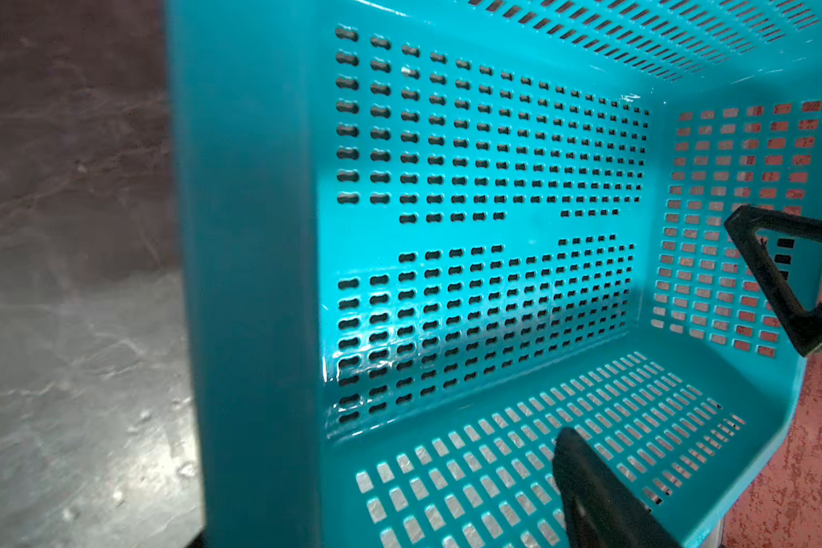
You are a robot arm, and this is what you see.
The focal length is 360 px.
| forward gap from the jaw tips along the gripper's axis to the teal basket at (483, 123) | 12.9 centimeters |
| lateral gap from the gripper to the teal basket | right 2.7 centimeters |
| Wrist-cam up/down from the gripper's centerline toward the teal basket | up |
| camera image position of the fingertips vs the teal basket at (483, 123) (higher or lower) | lower |
